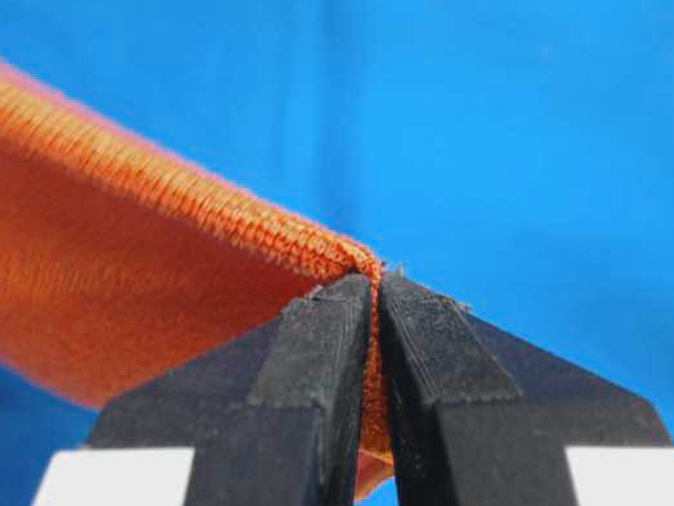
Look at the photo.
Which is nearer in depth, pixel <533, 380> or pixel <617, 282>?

Pixel <533, 380>

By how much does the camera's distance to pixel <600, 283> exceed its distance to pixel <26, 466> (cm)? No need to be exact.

8 cm

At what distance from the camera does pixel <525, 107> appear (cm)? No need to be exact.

39 cm

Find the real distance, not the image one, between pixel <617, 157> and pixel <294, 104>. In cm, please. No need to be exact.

15 cm

